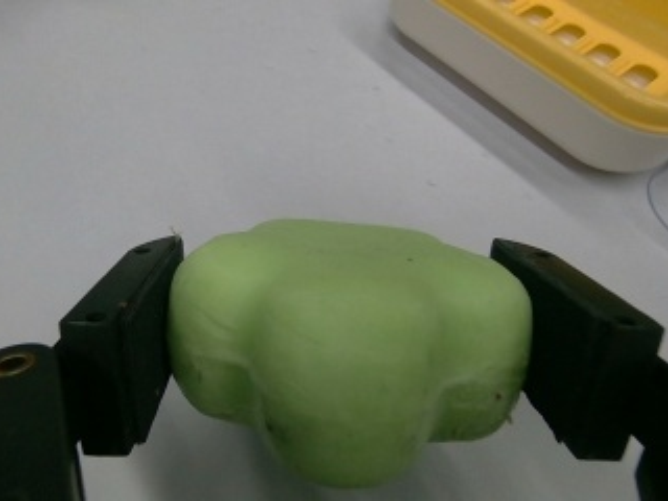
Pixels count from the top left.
[request] Distance of the spot at (535, 416) from the lens in mm?
[reply] ~132 mm
[request] Of the spot at (207, 366) and the spot at (600, 140), which sits deeper in the scene?
[reply] the spot at (600, 140)
[request] From where the camera sits, does the spot at (82, 239) lie nearer than the spot at (389, 124)?
[reply] yes
[request] In three-dimensional space, how far apart are the spot at (207, 366) and the spot at (535, 416) in mm?
[reply] ~101 mm
